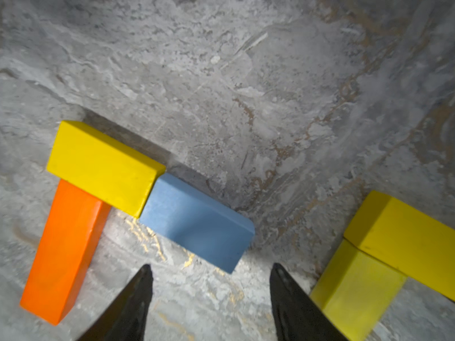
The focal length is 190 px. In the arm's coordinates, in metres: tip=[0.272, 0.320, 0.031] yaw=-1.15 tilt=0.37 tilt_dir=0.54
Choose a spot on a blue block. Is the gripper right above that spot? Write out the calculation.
Blue block: at (196, 221)
Going straight down, the gripper lands at: (214, 261)
Offset right in the image ≈ -0.010 m
Offset up in the image ≈ 0.021 m
Image right, in the arm's axes = (cos(yaw), sin(yaw)) = (cos(-1.15), sin(-1.15)) = (0.408, -0.913)
Image up, in the arm's axes = (-sin(yaw), cos(yaw)) = (0.913, 0.408)
Move = offset right · image right + offset up · image up = -0.010 · (0.408, -0.913) + 0.021 · (0.913, 0.408) = (0.015, 0.018) m
Goal = tip + move = (0.272, 0.320) + (0.015, 0.018) = (0.287, 0.338) m
Distance to move = √(0.015² + 0.018²) = 0.023 m
Lined up (within 0.02 m)? 0.023 ≥ 0.02, so no
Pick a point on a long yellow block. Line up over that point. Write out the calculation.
Long yellow block: at (355, 289)
Going straight down, the gripper lands at: (214, 261)
Offset right in the image ≈ 0.076 m
Offset up in the image ≈ -0.011 m
Image right, in the arm's axes = (cos(yaw), sin(yaw)) = (cos(-1.15), sin(-1.15)) = (0.408, -0.913)
Image up, in the arm's axes = (-sin(yaw), cos(yaw)) = (0.913, 0.408)
Move = offset right · image right + offset up · image up = 0.076 · (0.408, -0.913) + (-0.011) · (0.913, 0.408) = (0.021, -0.074) m
Goal = tip + move = (0.272, 0.320) + (0.021, -0.074) = (0.293, 0.246) m
Distance to move = √(0.021² + (-0.074)²) = 0.077 m
Already lined up (within 0.02 m)? 0.077 ≥ 0.02, so no
